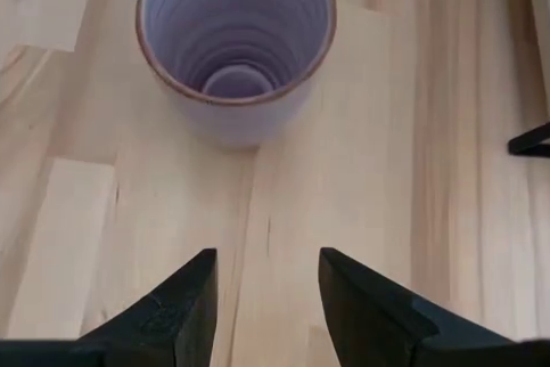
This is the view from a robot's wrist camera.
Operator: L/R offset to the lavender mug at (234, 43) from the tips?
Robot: Left by 0.013 m
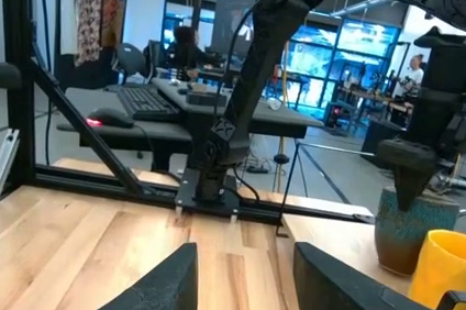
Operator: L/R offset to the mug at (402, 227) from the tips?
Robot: Right by 0.243 m
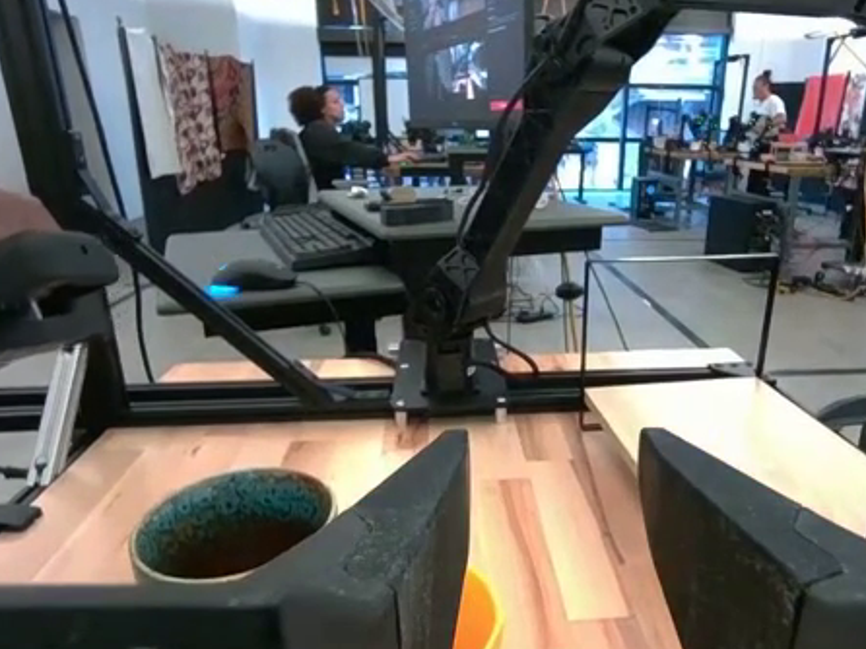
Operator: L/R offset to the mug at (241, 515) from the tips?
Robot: Left by 0.163 m
